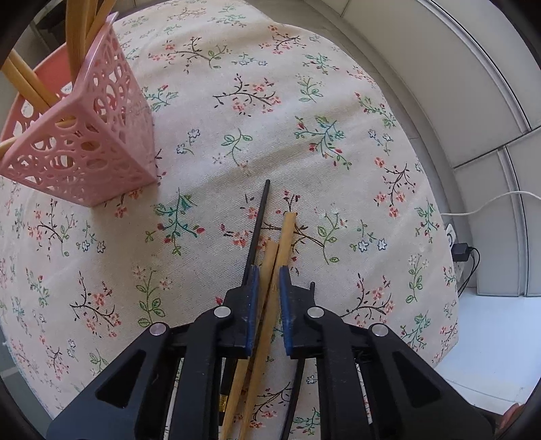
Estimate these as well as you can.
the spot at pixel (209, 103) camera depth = 147 mm
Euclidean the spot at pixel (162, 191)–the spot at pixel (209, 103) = 82 mm
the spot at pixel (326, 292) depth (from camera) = 138 mm
